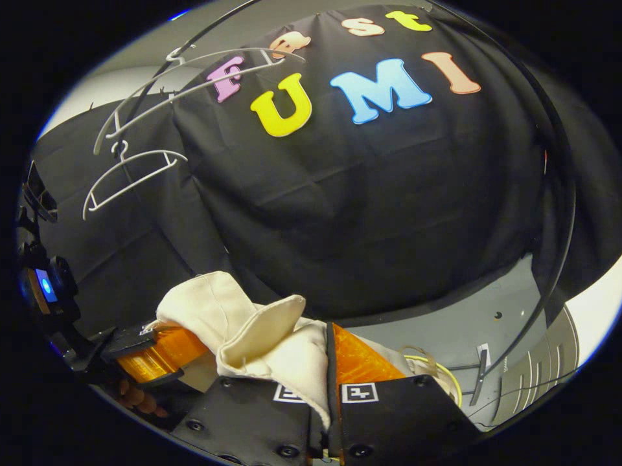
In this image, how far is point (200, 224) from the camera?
94.7 centimetres

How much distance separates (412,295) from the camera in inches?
36.92

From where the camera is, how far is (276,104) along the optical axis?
0.744 meters

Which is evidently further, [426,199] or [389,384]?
[426,199]

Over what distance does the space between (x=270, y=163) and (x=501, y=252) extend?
48.97 inches

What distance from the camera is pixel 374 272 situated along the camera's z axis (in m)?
0.900

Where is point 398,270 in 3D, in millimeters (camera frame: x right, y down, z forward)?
(397, 195, 869)

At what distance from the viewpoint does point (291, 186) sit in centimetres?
82.6

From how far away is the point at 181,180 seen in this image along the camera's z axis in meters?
0.941

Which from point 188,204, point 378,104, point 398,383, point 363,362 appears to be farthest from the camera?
point 188,204

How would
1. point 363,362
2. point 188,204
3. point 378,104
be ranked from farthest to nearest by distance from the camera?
point 188,204 > point 378,104 > point 363,362

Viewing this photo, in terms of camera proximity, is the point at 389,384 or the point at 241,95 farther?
the point at 241,95

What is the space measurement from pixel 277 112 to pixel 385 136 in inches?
18.66

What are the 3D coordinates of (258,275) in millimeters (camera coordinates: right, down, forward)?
(-274, 248, 1037)

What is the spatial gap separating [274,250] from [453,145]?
3.061ft

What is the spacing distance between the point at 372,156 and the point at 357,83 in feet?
1.226

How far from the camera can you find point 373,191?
75.3 cm

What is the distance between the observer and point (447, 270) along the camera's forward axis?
32.52 inches

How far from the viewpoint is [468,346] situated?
2.063 ft

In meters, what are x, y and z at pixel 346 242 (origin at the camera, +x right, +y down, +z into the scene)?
(0.150, 0.045, 0.873)

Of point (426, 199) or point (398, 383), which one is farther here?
point (426, 199)

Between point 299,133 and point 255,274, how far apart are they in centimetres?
79.7

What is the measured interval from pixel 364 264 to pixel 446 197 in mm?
483
